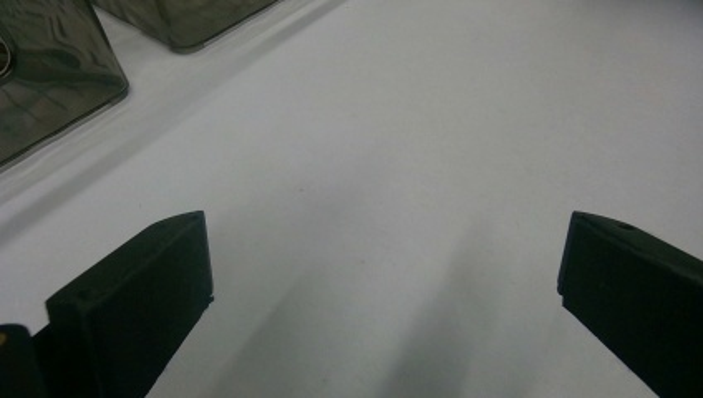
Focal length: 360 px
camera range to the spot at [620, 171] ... 0.175 meters
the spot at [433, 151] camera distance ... 0.170 meters
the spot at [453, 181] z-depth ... 0.161 meters
